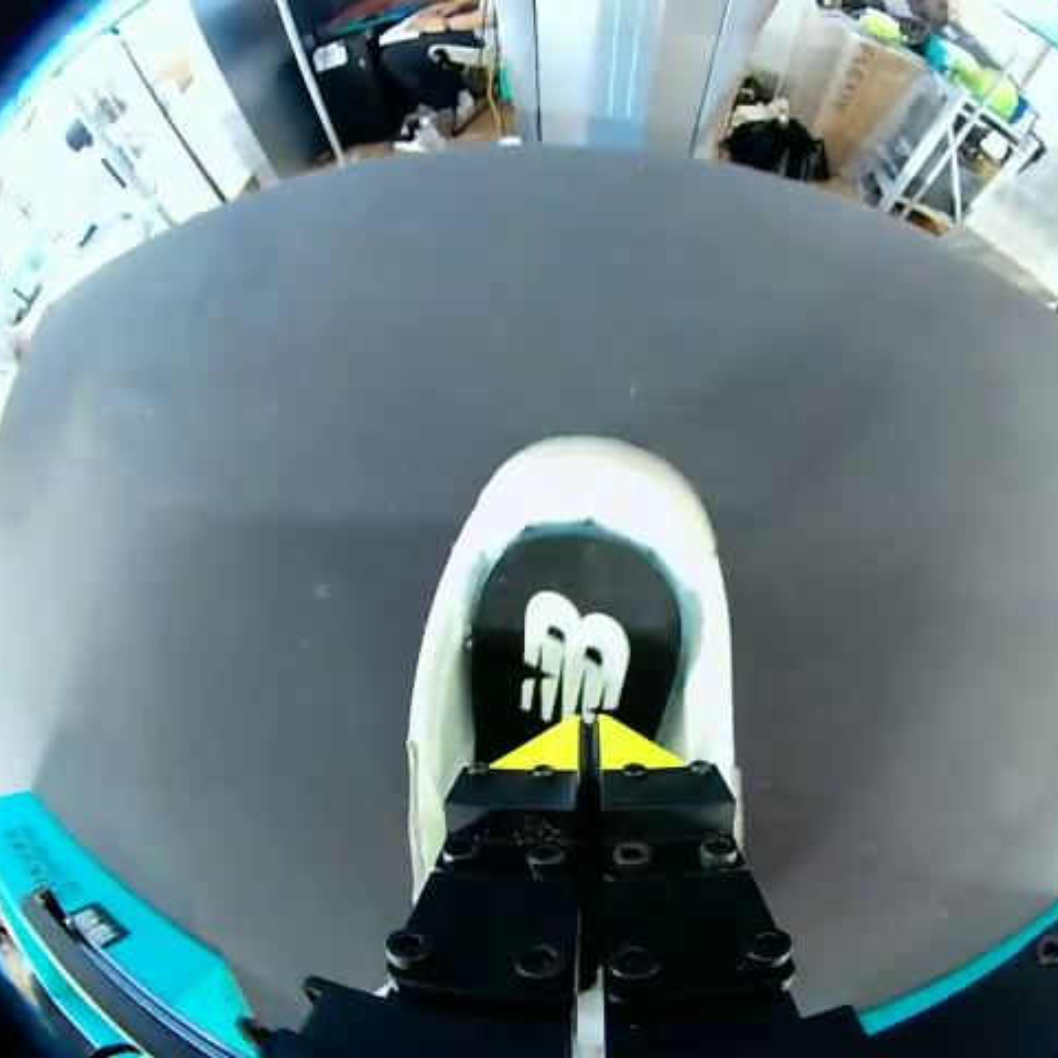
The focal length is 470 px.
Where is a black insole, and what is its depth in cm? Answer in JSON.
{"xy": [591, 596], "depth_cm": 11.6}
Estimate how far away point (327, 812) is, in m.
0.181
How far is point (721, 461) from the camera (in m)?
0.219
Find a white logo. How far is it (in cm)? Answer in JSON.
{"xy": [578, 651], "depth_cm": 12.1}
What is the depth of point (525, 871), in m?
0.061
